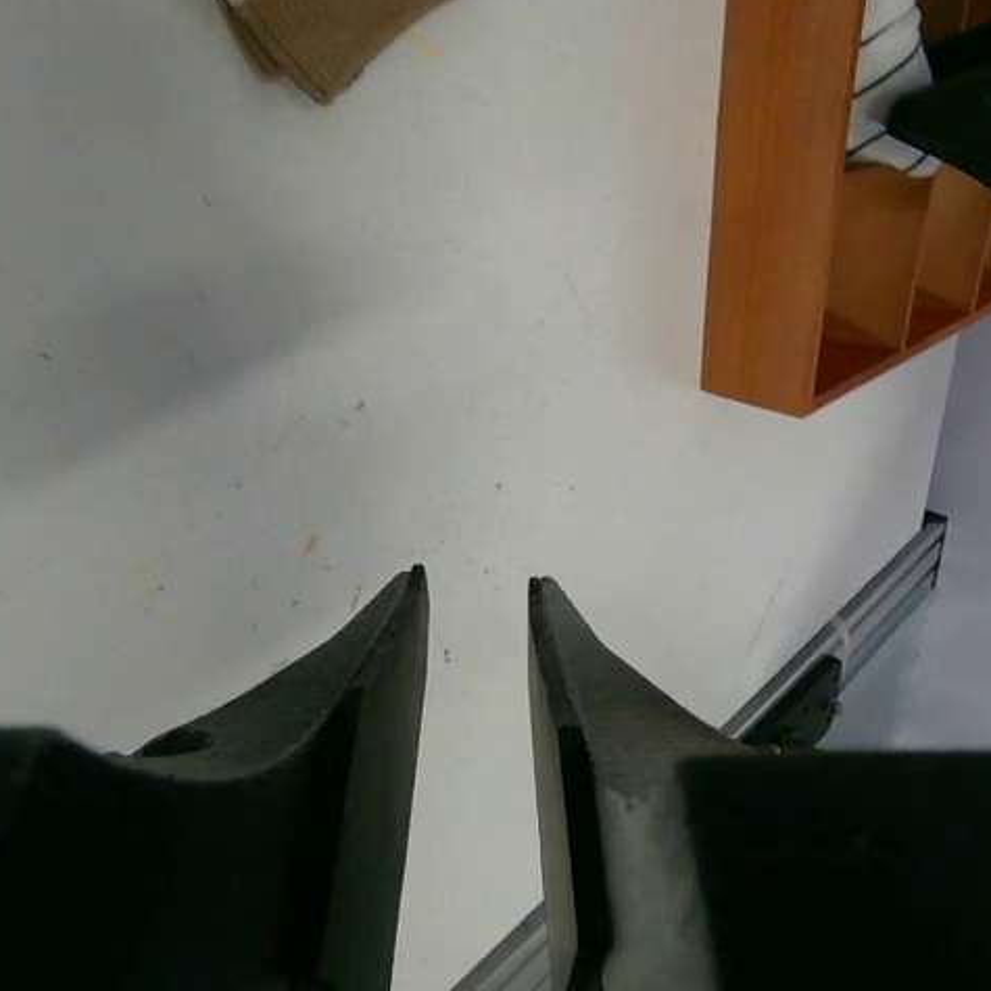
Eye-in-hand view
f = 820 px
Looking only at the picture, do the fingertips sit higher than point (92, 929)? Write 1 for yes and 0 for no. 1.
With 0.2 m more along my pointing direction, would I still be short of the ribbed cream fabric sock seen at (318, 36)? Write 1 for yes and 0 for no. 0
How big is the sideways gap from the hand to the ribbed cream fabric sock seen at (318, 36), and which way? 37 mm left.
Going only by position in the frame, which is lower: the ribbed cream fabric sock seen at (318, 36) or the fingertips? The fingertips.
